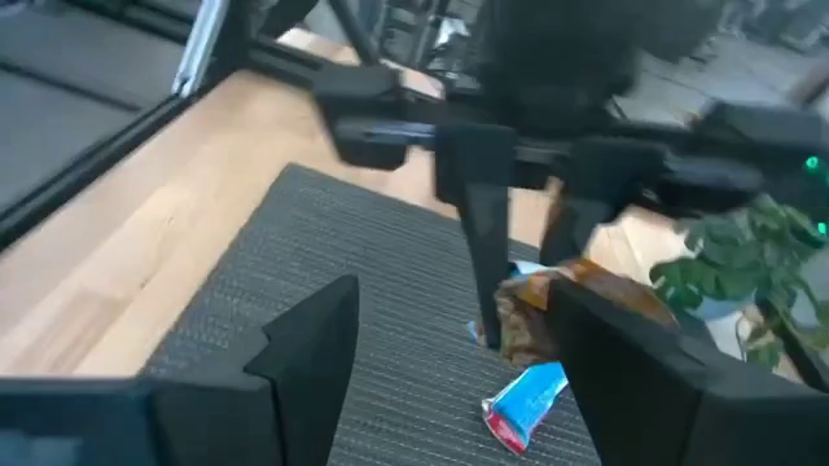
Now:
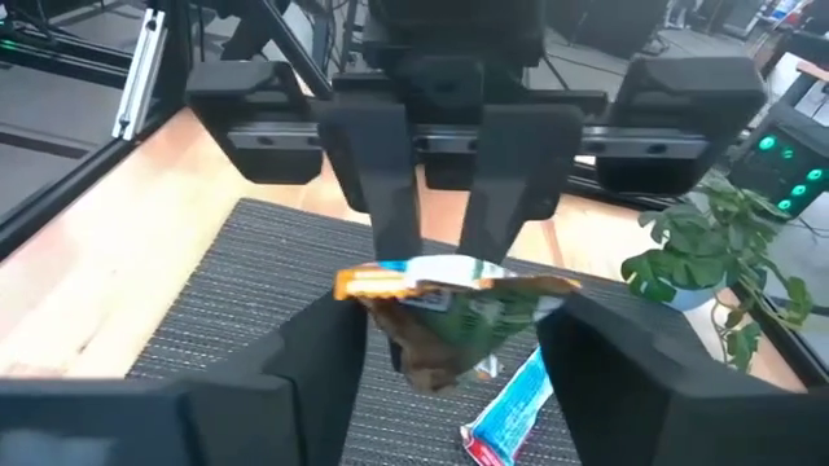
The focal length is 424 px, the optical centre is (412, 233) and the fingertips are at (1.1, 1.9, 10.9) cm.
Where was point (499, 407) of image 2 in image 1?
[518, 387]
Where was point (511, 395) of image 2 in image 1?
[530, 379]
